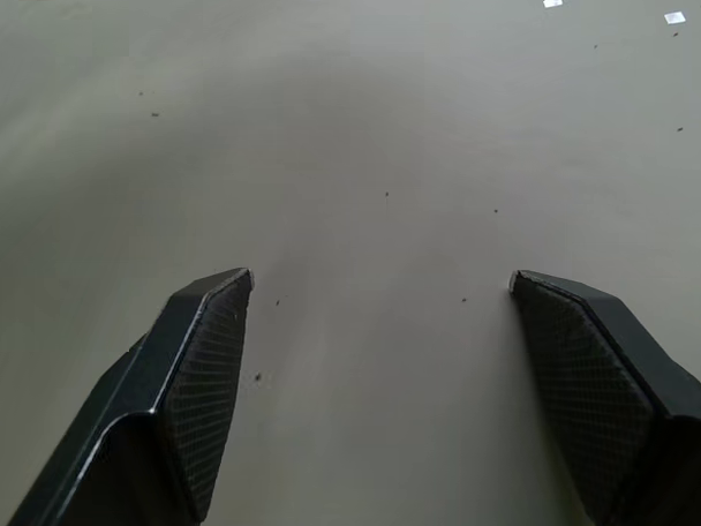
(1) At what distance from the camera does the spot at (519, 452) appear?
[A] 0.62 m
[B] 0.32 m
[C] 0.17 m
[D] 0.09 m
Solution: D
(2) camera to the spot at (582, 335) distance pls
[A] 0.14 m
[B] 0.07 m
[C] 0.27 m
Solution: B
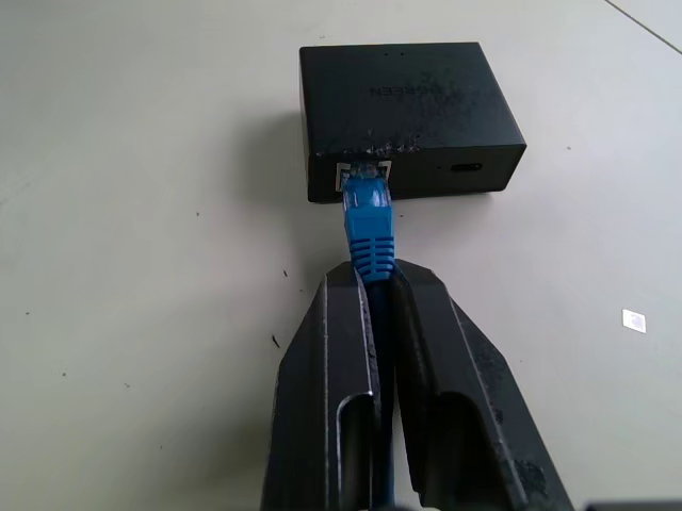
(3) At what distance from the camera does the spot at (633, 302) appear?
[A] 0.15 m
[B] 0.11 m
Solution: B
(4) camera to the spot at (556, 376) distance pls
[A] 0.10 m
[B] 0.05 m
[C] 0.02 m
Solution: A
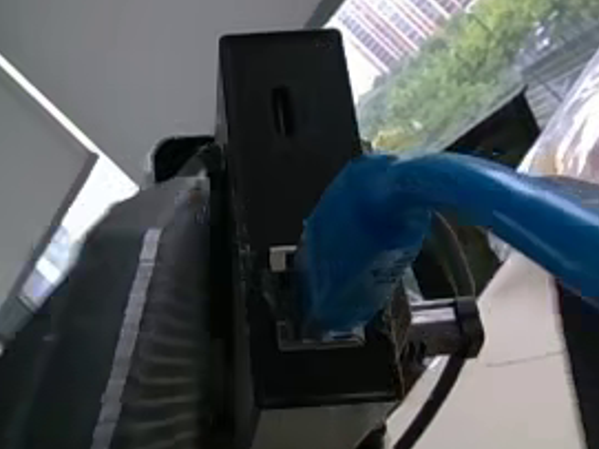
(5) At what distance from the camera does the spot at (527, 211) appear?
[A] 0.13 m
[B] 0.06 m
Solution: B
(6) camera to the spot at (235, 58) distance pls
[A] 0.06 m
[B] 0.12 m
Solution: B
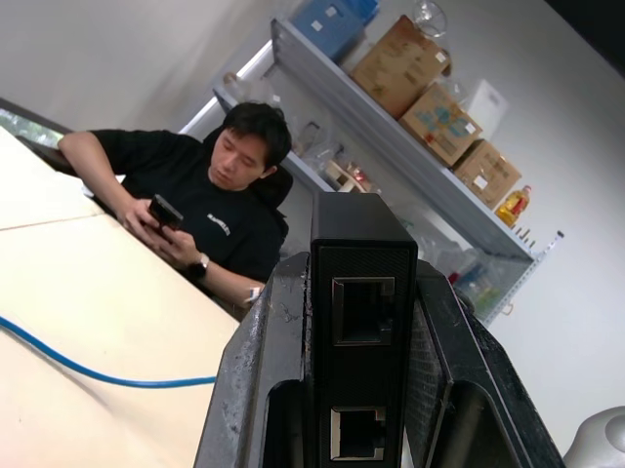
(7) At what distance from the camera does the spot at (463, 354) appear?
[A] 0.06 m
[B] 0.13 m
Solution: A
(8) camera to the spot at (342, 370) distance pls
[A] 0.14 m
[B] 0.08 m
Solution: B
